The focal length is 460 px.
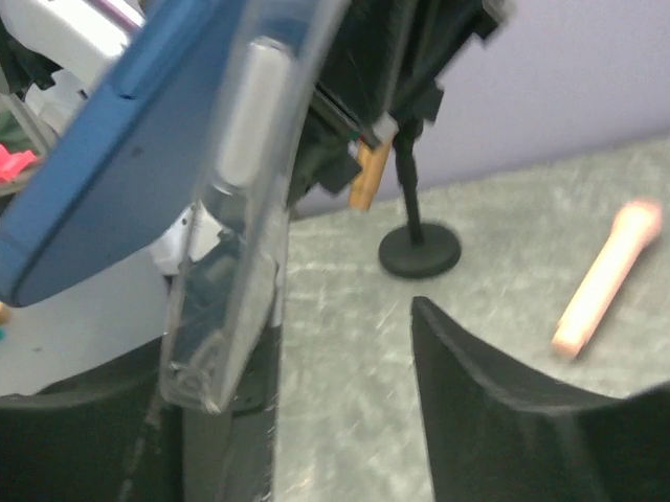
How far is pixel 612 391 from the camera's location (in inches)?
15.69

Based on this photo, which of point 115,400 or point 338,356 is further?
point 338,356

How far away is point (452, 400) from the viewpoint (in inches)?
3.47

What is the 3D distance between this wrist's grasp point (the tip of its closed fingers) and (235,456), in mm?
354

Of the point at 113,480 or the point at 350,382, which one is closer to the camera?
the point at 113,480

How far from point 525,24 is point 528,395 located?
2.251ft

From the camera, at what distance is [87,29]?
285 millimetres

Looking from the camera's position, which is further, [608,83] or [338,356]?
[608,83]

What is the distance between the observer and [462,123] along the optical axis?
2.301ft

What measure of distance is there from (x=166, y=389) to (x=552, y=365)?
0.436 m

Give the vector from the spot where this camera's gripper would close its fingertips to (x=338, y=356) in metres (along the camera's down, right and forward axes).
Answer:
(0.099, 0.006, 0.358)

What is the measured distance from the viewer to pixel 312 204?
2.525 ft

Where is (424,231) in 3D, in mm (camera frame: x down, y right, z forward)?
(-26, 121, 613)

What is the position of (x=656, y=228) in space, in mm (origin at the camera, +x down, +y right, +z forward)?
(-25, 363, 498)

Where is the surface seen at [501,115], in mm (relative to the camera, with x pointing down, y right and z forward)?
(-210, 259, 695)

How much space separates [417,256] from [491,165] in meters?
0.272

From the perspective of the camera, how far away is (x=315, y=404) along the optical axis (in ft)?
1.527

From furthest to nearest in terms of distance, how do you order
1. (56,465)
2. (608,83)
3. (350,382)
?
(608,83), (350,382), (56,465)

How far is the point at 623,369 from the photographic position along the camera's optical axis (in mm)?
412

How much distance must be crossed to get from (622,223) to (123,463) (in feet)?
1.866

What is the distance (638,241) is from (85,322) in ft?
2.374

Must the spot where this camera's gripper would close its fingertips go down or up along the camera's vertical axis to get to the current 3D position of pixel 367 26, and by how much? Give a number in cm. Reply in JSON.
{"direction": "up", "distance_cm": 7.1}

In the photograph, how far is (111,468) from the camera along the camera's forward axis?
0.208ft

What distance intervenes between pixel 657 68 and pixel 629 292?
407mm

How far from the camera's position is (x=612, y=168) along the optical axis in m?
0.651

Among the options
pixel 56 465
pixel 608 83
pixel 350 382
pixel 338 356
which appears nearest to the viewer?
pixel 56 465

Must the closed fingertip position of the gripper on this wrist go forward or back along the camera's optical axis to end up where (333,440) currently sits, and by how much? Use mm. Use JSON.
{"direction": "forward", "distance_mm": 279}
